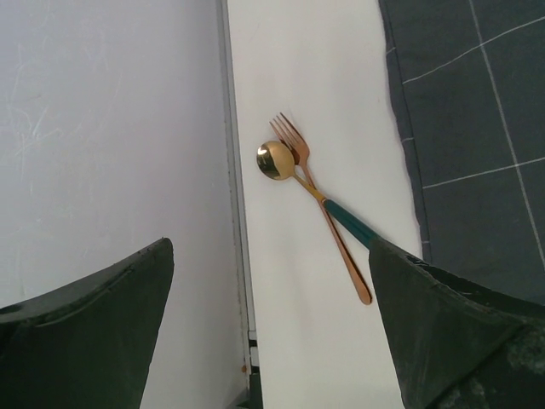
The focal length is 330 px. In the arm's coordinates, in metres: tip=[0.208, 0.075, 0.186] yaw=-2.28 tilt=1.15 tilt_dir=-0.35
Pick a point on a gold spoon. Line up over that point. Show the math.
Gold spoon: at (276, 160)
Going straight down, the gripper lands at: (398, 249)
Gap right in the image ≈ -0.114 m
Gap up in the image ≈ 0.096 m
Image right, in the arm's axes = (cos(yaw), sin(yaw)) = (cos(-2.28), sin(-2.28)) = (-0.651, -0.759)
Image up, in the arm's axes = (-sin(yaw), cos(yaw)) = (0.759, -0.651)
Move = gap right × image right + gap up × image up = -0.114 × (-0.651, -0.759) + 0.096 × (0.759, -0.651) = (0.147, 0.024) m
Target = tip + move = (0.208, 0.075) + (0.147, 0.024) = (0.355, 0.099) m
Distance to move = √(0.147² + 0.024²) = 0.149 m
Already lined up (within 0.02 m)? 0.149 ≥ 0.02, so no
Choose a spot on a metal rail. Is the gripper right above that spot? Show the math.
Metal rail: at (233, 170)
Going straight down, the gripper lands at: (398, 249)
Gap right in the image ≈ -0.238 m
Gap up in the image ≈ 0.117 m
Image right, in the arm's axes = (cos(yaw), sin(yaw)) = (cos(-2.28), sin(-2.28)) = (-0.651, -0.759)
Image up, in the arm's axes = (-sin(yaw), cos(yaw)) = (0.759, -0.651)
Move = gap right × image right + gap up × image up = -0.238 × (-0.651, -0.759) + 0.117 × (0.759, -0.651) = (0.244, 0.104) m
Target = tip + move = (0.208, 0.075) + (0.244, 0.104) = (0.452, 0.179) m
Distance to move = √(0.244² + 0.104²) = 0.265 m
Lined up (within 0.02 m)? 0.265 ≥ 0.02, so no
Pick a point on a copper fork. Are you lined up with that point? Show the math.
Copper fork: at (294, 141)
Going straight down, the gripper lands at: (398, 249)
Gap right in the image ≈ -0.104 m
Gap up in the image ≈ 0.121 m
Image right, in the arm's axes = (cos(yaw), sin(yaw)) = (cos(-2.28), sin(-2.28)) = (-0.651, -0.759)
Image up, in the arm's axes = (-sin(yaw), cos(yaw)) = (0.759, -0.651)
Move = gap right × image right + gap up × image up = -0.104 × (-0.651, -0.759) + 0.121 × (0.759, -0.651) = (0.160, 0.000) m
Target = tip + move = (0.208, 0.075) + (0.160, 0.000) = (0.368, 0.075) m
Distance to move = √(0.160² + 0.000²) = 0.160 m
Lined up (within 0.02 m)? 0.160 ≥ 0.02, so no
